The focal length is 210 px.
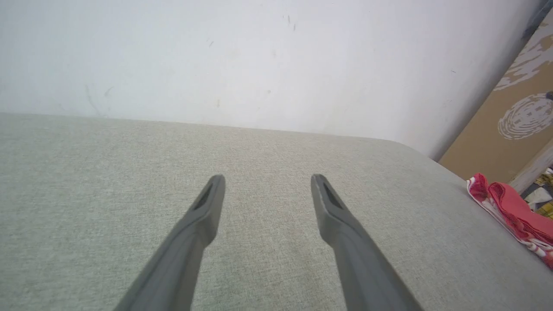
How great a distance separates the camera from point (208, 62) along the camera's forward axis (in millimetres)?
479

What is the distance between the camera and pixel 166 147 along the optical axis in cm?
27.7

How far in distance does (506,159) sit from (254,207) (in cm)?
99.9

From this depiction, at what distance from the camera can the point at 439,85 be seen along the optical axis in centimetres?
74.6

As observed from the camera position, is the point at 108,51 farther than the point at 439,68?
No

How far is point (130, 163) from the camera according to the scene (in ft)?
0.76

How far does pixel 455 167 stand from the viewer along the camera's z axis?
87.7 centimetres

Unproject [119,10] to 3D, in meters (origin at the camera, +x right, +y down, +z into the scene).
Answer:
(-0.295, -0.291, 0.378)

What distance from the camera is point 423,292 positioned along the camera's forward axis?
19.0 centimetres

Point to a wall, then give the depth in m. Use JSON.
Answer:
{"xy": [259, 56], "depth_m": 0.507}

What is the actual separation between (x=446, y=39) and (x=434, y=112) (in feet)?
0.90

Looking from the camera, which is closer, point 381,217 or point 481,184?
point 381,217

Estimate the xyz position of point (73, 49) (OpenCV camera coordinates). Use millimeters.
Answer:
(-395, -224, 387)

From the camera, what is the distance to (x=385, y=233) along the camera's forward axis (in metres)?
0.24

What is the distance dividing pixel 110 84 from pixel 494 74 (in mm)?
1305

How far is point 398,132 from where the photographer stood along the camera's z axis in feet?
2.69

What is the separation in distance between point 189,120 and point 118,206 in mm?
397

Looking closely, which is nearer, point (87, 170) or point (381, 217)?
point (87, 170)
